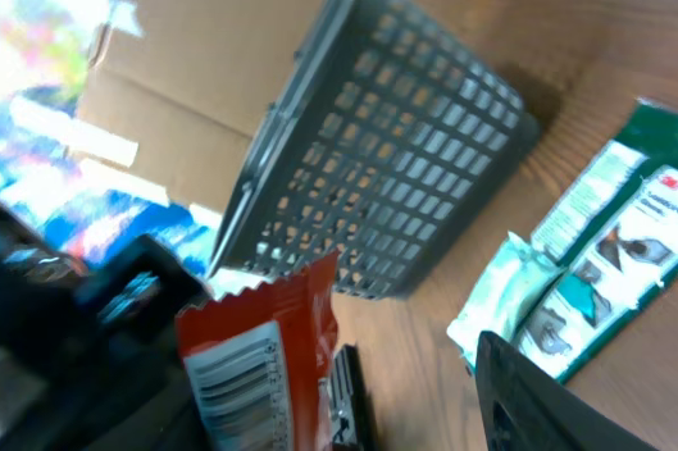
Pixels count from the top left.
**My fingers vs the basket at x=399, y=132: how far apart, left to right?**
I'd say 4.9 cm to the right.

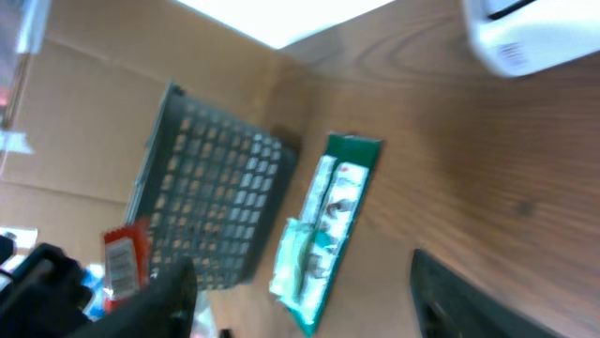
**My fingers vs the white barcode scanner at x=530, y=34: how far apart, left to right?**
I'd say 18.6 cm to the right.

